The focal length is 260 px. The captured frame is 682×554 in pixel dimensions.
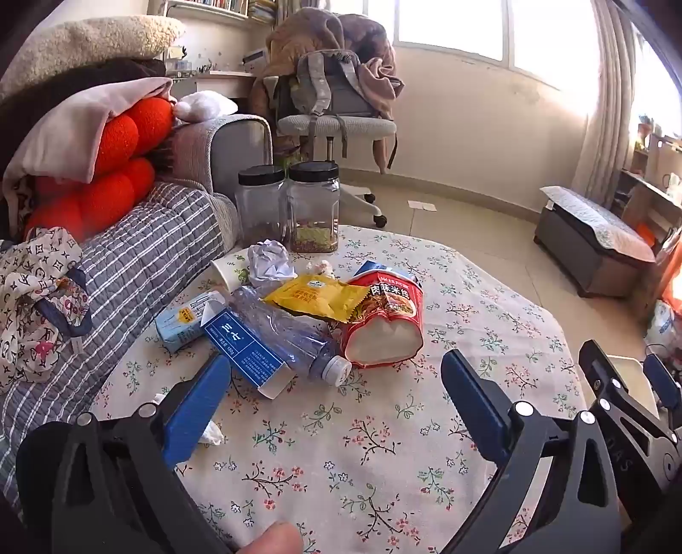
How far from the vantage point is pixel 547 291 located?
2.792 feet

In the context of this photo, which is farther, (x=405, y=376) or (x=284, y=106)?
(x=284, y=106)

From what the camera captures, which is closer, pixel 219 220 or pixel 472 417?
pixel 472 417

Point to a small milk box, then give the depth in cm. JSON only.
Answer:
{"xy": [179, 324], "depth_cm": 29.8}

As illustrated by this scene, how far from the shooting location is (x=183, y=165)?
0.423 meters

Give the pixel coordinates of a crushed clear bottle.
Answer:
[286,337]

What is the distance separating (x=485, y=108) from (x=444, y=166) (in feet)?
1.745

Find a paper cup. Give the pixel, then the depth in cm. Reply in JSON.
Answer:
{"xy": [228, 271], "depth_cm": 36.9}

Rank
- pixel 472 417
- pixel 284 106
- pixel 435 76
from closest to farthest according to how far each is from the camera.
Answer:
pixel 472 417 → pixel 284 106 → pixel 435 76

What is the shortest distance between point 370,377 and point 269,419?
125 millimetres

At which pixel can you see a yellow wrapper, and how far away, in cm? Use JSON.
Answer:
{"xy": [318, 298], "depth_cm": 29.7}

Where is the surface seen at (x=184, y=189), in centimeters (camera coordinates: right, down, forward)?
(-28.7, -17.6, 41.5)

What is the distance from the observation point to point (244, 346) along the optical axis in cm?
25.2

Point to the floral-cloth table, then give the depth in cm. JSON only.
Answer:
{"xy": [384, 426], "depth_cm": 23.8}

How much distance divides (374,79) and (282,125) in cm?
44.4

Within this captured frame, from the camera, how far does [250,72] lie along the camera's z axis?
50.19 inches

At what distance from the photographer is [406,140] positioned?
1.555m

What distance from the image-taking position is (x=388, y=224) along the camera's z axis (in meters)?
1.237

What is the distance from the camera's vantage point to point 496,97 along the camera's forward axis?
1.142 metres

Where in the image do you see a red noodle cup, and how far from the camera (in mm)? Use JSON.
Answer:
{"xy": [386, 324], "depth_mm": 266}

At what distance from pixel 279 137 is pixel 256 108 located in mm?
224

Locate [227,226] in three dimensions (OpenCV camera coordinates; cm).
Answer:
(-21.3, -10.9, 47.7)

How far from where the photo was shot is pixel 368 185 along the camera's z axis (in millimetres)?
1736
